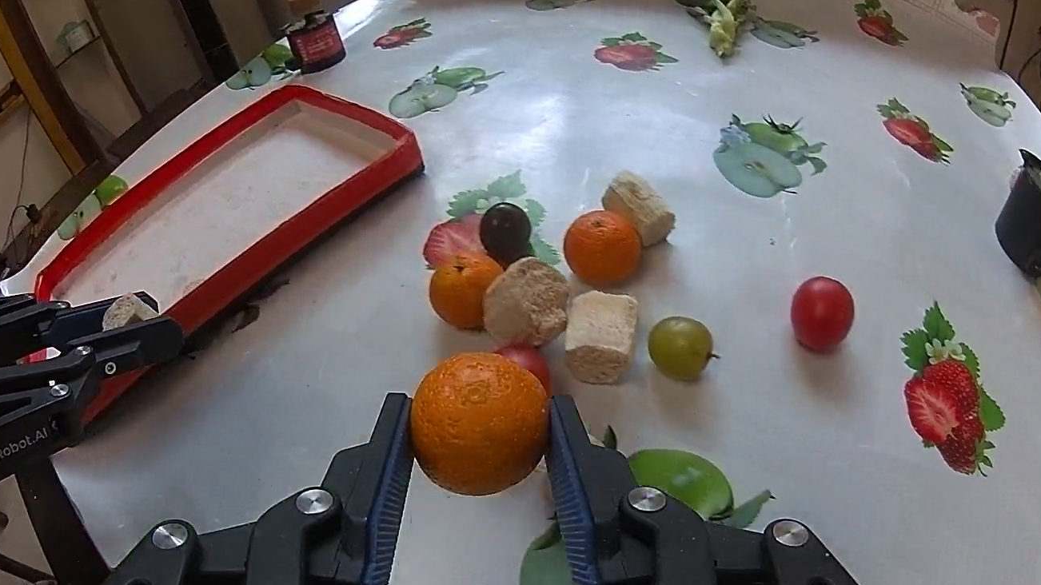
If I tell a helper to swap the red tomato at <820, 305> with the dark fruit at <504, 226>, in which direction would they carry the red tomato at <820, 305> across the image, left or right?

left

If this photo were flipped left-to-right, would the orange at <478, 414> appear to the right or left of the red tomato at <820, 305>?

right

Suppose a lens blur is added that grows stronger with distance from the camera. Which of the orange at <478, 414> or the red tomato at <820, 305> would be more blurred?

the red tomato

